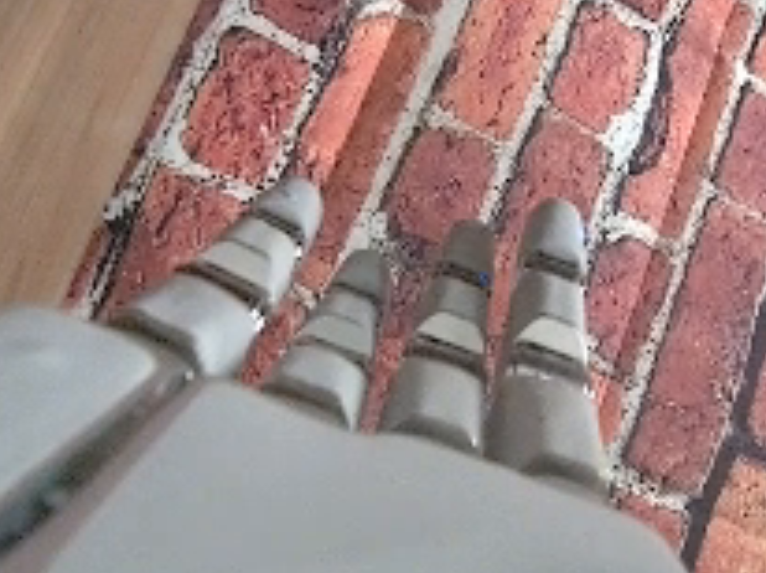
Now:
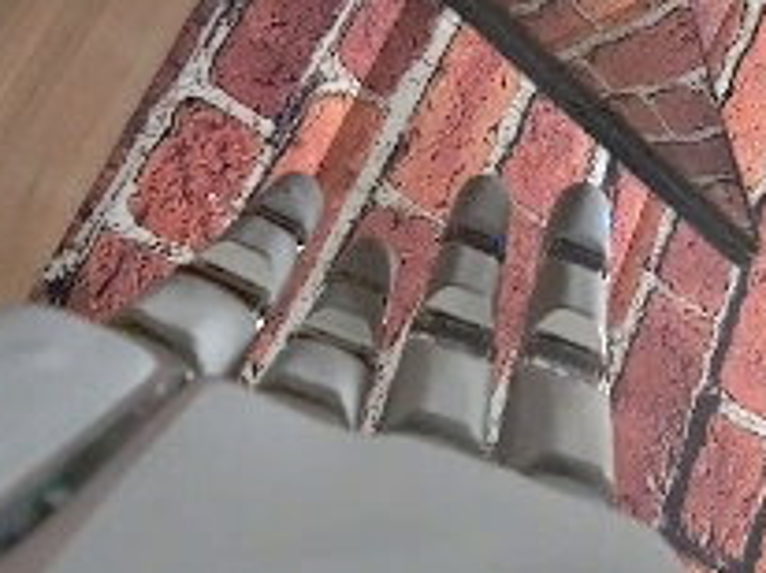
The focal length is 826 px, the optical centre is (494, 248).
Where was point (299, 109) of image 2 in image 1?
[343, 33]
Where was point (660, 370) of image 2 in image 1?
[722, 278]
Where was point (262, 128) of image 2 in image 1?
[307, 54]
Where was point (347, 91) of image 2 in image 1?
[391, 11]
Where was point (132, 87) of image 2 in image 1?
[175, 20]
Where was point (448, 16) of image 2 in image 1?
out of view
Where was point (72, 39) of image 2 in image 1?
out of view
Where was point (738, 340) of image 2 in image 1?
out of view
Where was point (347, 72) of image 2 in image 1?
out of view
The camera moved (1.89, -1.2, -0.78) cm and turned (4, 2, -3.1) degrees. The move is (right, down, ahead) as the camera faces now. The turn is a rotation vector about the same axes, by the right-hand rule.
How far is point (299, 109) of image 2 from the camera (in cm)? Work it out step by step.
In image 1: (343, 33)
Lens distortion: small, but non-square pixels can throw off triangulation
Depth ≈ 55.9 cm
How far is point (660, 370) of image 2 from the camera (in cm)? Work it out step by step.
In image 1: (722, 278)
Lens distortion: small, but non-square pixels can throw off triangulation
Depth ≈ 59.9 cm
